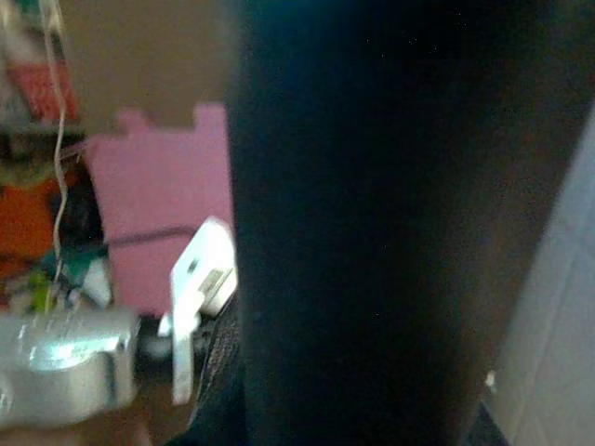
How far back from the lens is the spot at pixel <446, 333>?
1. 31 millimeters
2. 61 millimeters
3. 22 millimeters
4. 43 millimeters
2
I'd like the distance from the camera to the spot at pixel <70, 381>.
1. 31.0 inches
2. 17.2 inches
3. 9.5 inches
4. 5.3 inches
3
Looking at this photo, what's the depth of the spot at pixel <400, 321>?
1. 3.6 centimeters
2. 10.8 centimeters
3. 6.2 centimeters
3
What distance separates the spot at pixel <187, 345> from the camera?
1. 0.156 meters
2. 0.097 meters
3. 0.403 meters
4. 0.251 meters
4
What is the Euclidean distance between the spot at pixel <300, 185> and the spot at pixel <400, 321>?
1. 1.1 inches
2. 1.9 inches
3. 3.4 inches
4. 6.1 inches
1
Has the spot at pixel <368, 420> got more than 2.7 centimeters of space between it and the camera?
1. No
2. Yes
2
